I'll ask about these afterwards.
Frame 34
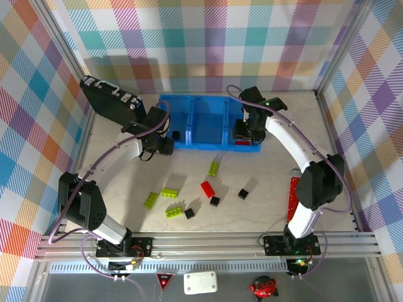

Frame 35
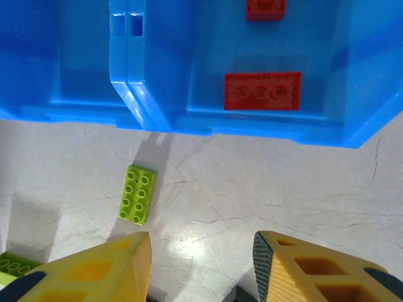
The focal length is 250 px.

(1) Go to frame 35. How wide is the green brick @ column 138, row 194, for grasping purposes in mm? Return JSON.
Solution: {"value_mm": 32}
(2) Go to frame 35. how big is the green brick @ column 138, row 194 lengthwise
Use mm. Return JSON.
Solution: {"value_mm": 63}
